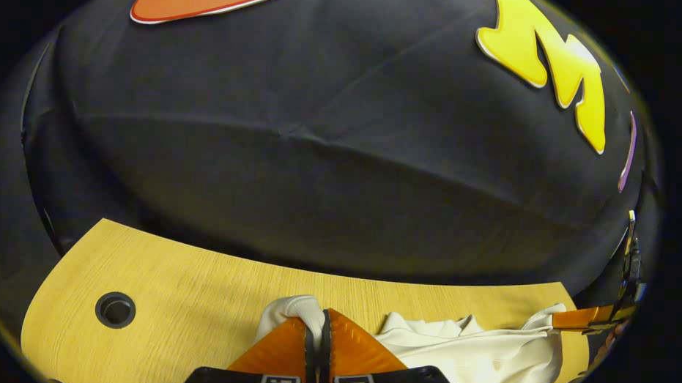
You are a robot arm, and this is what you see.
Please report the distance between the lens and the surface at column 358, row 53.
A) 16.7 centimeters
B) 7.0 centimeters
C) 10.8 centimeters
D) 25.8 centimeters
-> A) 16.7 centimeters
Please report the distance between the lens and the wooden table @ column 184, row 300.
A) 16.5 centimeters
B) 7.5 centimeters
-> A) 16.5 centimeters
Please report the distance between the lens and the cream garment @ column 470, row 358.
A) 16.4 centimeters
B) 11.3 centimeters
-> A) 16.4 centimeters
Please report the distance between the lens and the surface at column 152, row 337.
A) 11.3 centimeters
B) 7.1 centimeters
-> A) 11.3 centimeters
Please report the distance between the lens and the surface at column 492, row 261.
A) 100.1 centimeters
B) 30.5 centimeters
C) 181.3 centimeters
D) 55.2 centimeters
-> B) 30.5 centimeters
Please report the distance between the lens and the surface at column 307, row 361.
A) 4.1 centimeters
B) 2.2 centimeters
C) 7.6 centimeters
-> C) 7.6 centimeters
